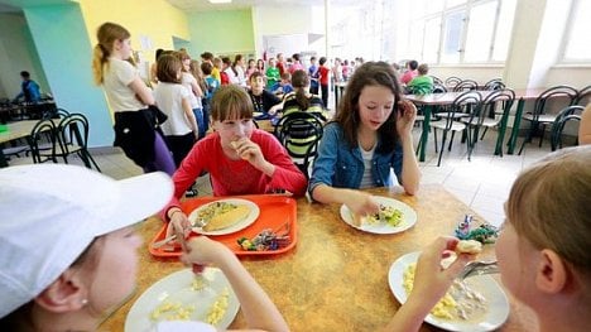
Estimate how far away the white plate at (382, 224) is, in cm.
103.4
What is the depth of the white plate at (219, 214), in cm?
110.6
